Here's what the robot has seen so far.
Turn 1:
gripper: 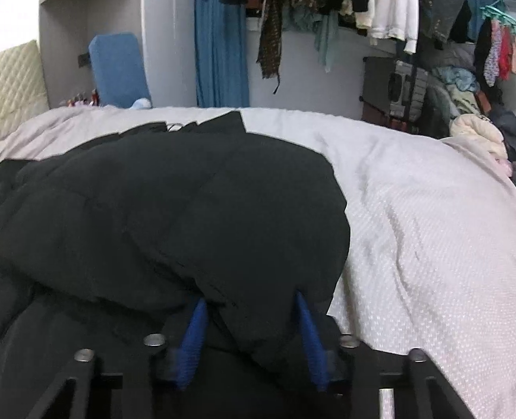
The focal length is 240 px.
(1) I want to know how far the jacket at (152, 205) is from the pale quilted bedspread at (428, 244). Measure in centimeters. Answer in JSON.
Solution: {"result_cm": 28.5}
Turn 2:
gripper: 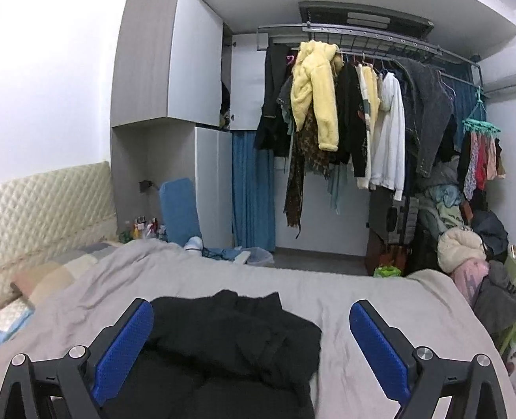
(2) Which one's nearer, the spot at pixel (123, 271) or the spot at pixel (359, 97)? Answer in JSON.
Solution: {"result": "spot at pixel (123, 271)"}
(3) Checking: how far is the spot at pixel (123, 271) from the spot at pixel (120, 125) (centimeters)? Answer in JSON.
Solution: {"result_cm": 91.1}
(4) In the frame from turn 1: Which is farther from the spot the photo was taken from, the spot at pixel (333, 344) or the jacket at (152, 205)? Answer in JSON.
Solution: {"result": "jacket at (152, 205)"}
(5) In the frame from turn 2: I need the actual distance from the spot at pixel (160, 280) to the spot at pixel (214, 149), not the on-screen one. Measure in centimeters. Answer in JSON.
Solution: {"result_cm": 121.8}
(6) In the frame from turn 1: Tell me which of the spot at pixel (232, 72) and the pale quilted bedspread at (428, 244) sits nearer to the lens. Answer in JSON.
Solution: {"result": "pale quilted bedspread at (428, 244)"}
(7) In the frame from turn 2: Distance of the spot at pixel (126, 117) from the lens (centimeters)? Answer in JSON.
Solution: {"result_cm": 123.4}
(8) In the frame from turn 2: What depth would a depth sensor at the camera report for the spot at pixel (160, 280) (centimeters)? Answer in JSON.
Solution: {"result_cm": 92.1}
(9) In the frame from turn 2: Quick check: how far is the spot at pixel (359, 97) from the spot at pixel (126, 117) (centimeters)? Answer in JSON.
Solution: {"result_cm": 132.9}
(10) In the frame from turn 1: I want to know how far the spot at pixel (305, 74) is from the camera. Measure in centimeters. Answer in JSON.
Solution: {"result_cm": 173.6}
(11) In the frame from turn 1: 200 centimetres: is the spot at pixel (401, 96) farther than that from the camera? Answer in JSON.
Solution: {"result": false}
